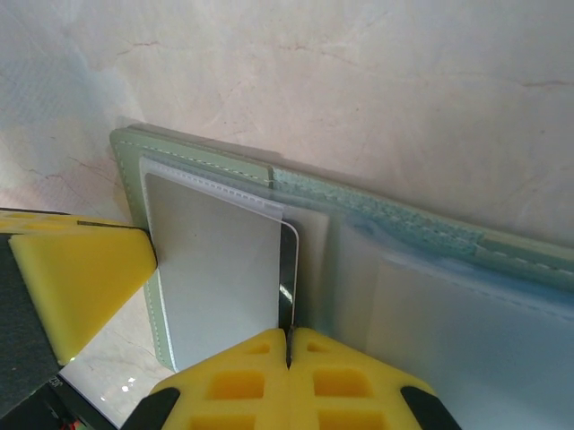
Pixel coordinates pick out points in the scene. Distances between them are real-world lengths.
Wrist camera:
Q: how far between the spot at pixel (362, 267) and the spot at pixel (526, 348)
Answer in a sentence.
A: Going straight from the spot at pixel (362, 267) to the spot at pixel (526, 348) covers 1.3in.
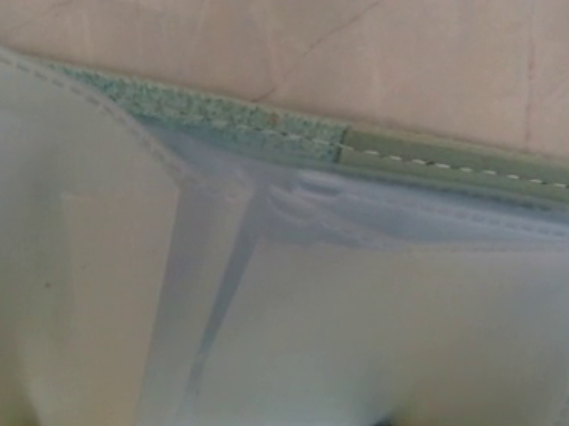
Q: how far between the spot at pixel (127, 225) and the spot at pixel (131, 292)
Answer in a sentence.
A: Going straight from the spot at pixel (127, 225) to the spot at pixel (131, 292) covers 0.3in.
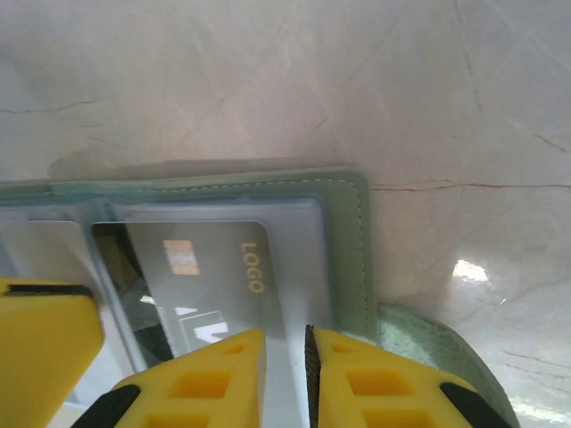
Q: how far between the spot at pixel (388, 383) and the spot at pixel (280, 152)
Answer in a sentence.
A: Going straight from the spot at pixel (388, 383) to the spot at pixel (280, 152) covers 2.2in.
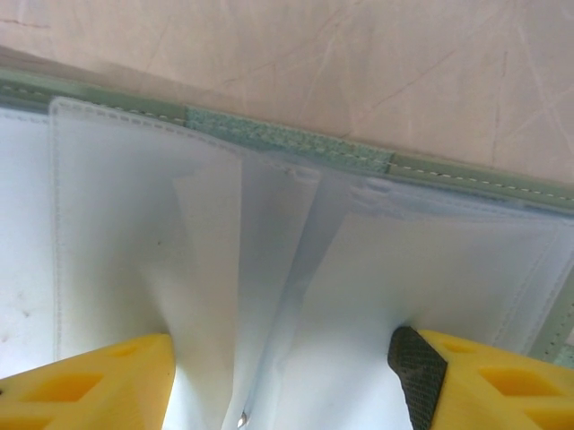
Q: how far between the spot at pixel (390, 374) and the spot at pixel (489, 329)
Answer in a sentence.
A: Going straight from the spot at pixel (390, 374) to the spot at pixel (489, 329) covers 1.2in.
